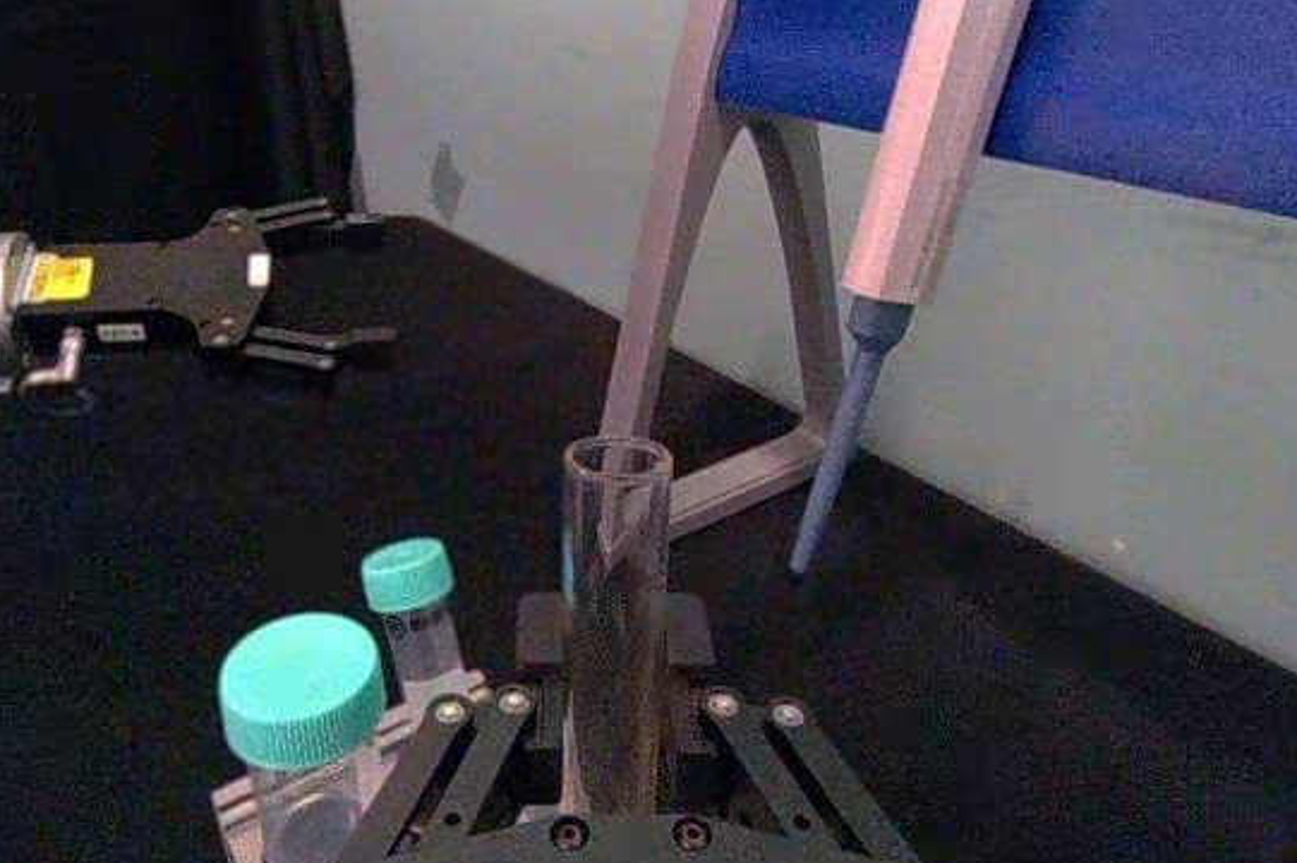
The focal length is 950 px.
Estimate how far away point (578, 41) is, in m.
0.658
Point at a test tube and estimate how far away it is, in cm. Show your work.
Location: (629, 696)
Edge pixels: (570, 625), (661, 625)
Span in pixels = 661 − 570 = 91 px
Real span ≈ 1.4 cm
Distance = focal length × real span ÷ span in pixels = 950 × 1.4 ÷ 91 = 14.6 cm
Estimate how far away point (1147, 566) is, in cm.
40.1
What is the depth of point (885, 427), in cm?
50.2
